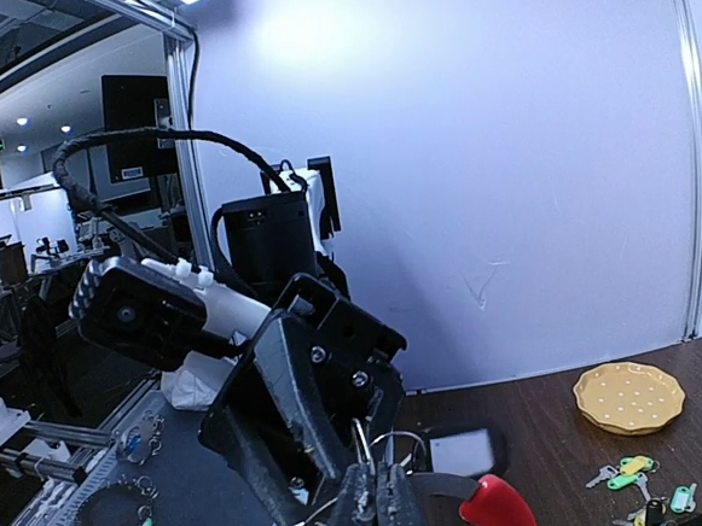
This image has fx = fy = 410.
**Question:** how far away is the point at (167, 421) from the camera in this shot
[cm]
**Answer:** I'd estimate 72.0 cm.

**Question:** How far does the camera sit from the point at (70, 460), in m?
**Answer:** I'd estimate 0.597 m.

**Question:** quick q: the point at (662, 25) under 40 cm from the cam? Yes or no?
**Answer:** no

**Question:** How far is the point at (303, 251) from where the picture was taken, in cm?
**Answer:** About 25.1 cm from the camera.

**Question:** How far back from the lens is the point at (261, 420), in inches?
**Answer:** About 6.9 in.

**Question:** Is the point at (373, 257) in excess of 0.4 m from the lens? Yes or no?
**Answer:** yes

